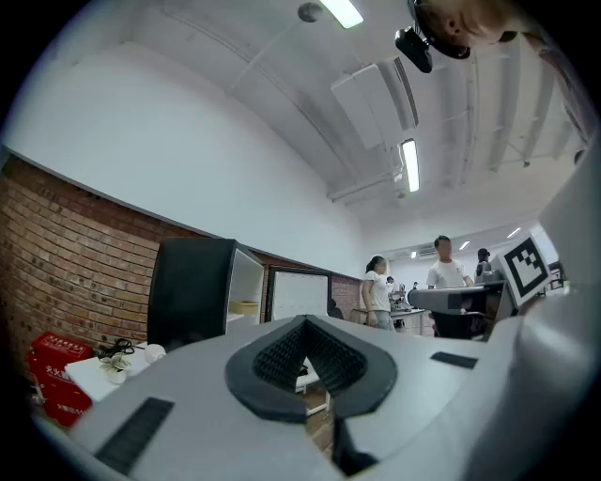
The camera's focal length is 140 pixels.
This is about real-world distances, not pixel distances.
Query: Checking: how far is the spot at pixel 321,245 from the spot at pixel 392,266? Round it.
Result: Roughly 13 feet in a straight line.
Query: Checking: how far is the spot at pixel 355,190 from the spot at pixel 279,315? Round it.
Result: Roughly 8 feet in a straight line.
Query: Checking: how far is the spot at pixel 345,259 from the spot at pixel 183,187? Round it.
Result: Roughly 9 feet in a straight line.
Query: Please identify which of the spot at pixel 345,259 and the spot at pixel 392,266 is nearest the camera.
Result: That would be the spot at pixel 345,259.
